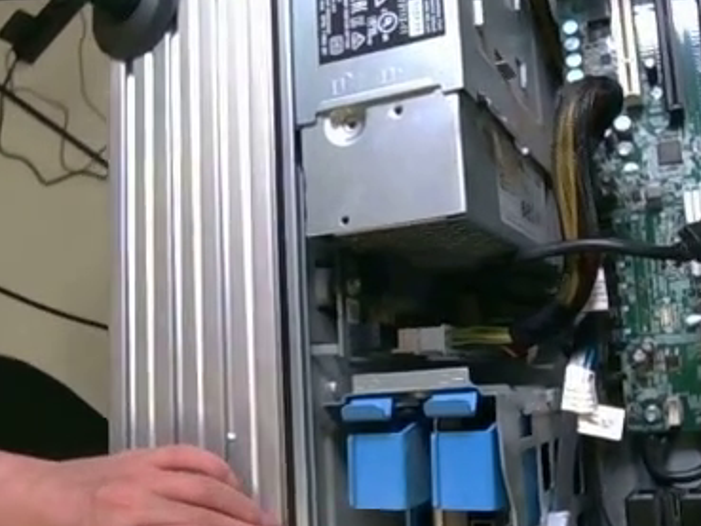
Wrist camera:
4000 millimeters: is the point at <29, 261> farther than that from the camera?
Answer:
no
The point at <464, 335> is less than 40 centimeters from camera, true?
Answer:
yes
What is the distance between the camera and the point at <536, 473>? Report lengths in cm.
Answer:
Seen from the camera, the point at <536, 473> lies at a depth of 28.3 centimeters.
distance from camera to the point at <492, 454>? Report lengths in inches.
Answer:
From the lens, the point at <492, 454> is about 9.6 inches away.
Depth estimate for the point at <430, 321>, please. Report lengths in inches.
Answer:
The point at <430, 321> has a depth from the camera of 13.6 inches.
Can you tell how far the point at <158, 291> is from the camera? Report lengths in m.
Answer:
The z-distance from the camera to the point at <158, 291> is 0.537 meters.
